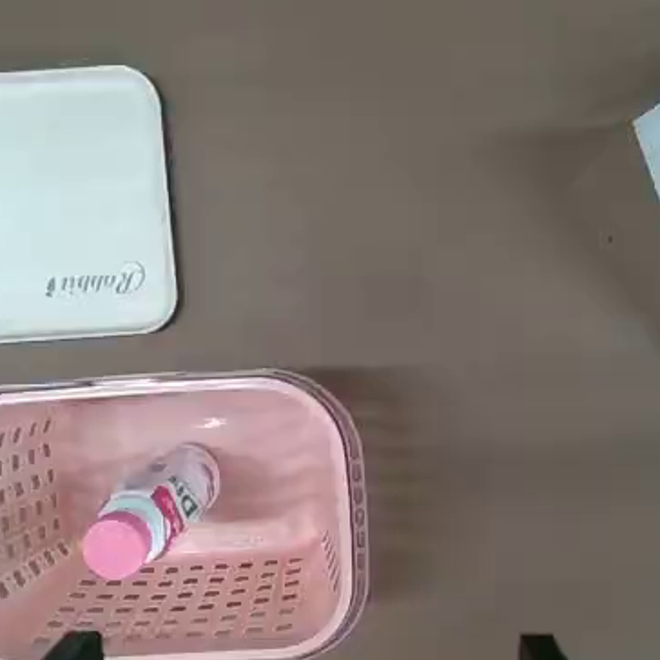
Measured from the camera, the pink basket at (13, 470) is 55.4 centimeters away.
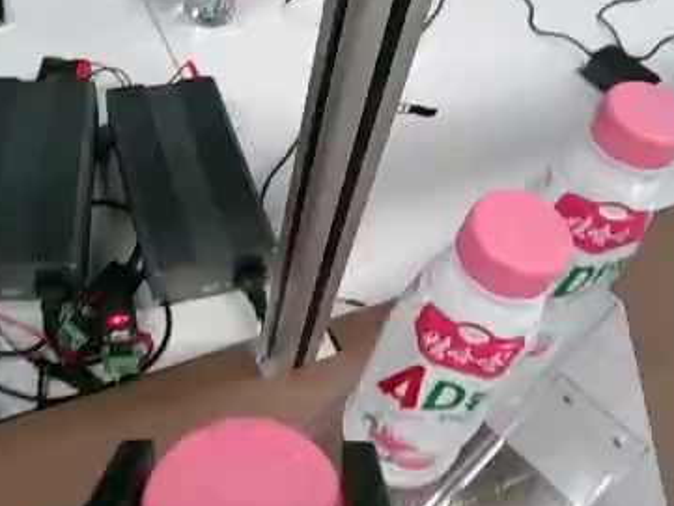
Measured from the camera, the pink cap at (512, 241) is 26.4 centimeters away.
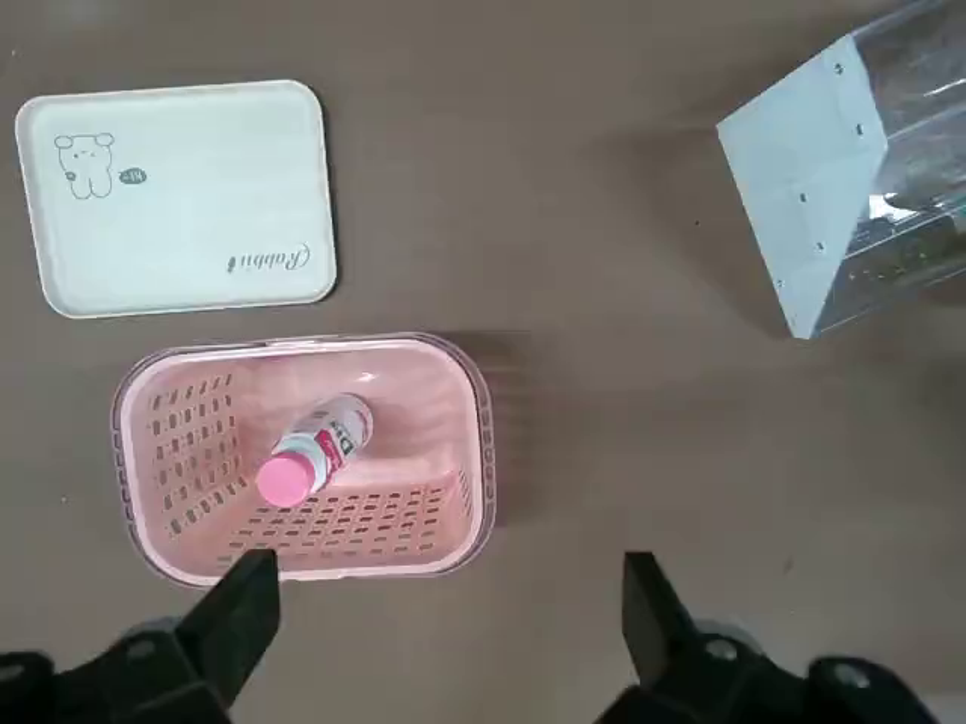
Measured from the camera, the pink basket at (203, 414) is 55.8 centimeters away.
